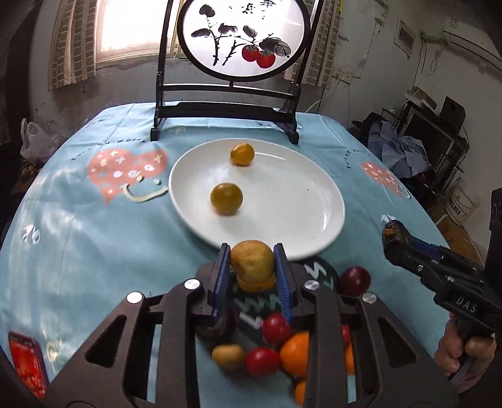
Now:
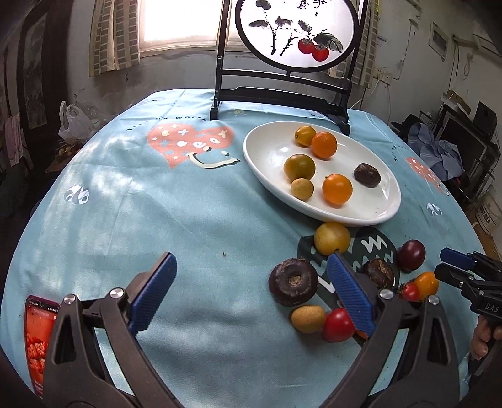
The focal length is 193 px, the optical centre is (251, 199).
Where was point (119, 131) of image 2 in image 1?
[64, 161]
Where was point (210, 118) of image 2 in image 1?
[150, 139]
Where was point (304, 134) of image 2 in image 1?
[240, 153]
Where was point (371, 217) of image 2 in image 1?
[307, 246]
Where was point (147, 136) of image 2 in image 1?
[87, 168]
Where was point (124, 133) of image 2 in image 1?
[68, 164]
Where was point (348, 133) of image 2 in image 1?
[297, 142]
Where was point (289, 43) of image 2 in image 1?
[232, 51]
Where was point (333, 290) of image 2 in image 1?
[257, 327]
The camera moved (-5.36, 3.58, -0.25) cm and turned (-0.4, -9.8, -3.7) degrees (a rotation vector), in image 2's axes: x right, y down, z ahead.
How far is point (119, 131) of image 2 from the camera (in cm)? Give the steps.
Same point in image 1: (64, 161)
Lens distortion: too large to triangulate
Estimated depth ≈ 29.7 cm
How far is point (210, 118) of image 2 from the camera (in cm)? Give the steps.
Same point in image 1: (150, 139)
Lens distortion: too large to triangulate
Estimated depth ≈ 39.9 cm
